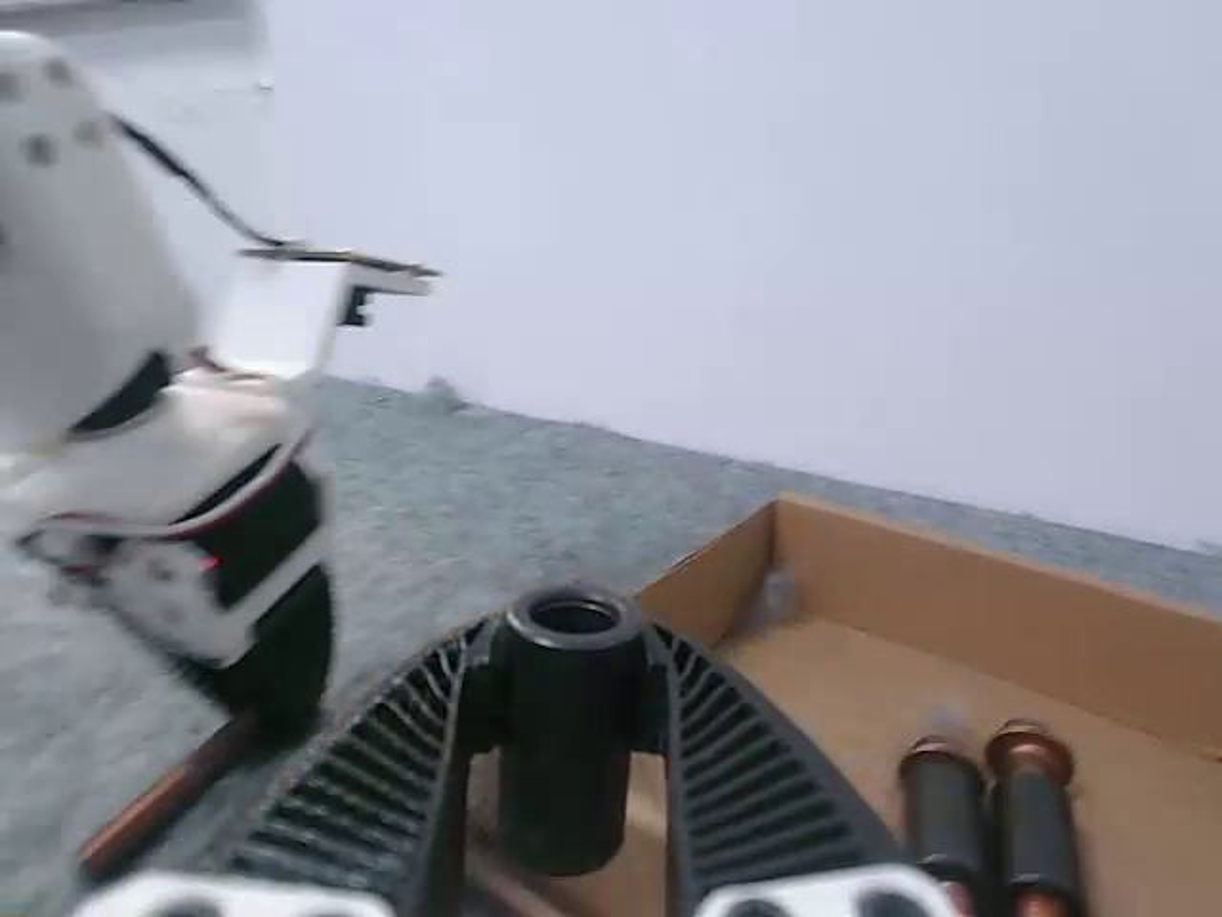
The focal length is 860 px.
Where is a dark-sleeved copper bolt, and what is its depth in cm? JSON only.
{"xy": [1028, 759], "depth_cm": 21.8}
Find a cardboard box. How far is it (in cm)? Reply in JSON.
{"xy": [913, 621], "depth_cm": 28.3}
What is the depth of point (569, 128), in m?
0.460
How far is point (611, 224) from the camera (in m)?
0.466
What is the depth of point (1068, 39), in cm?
34.3
